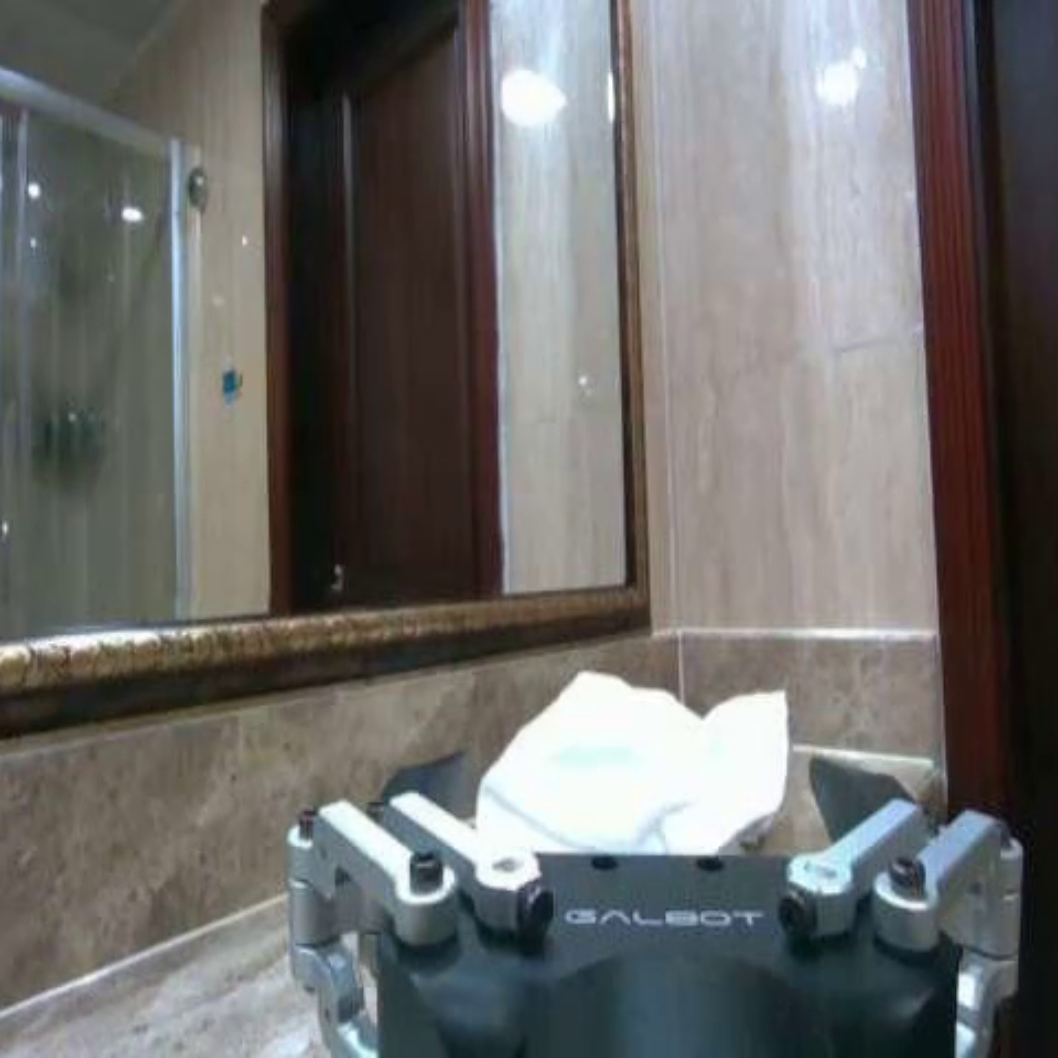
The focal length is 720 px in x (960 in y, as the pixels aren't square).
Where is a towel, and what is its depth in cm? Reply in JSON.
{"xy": [618, 770], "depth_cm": 64.1}
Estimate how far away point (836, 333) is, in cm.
99.3
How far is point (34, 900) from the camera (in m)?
0.461
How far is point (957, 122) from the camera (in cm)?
87.7
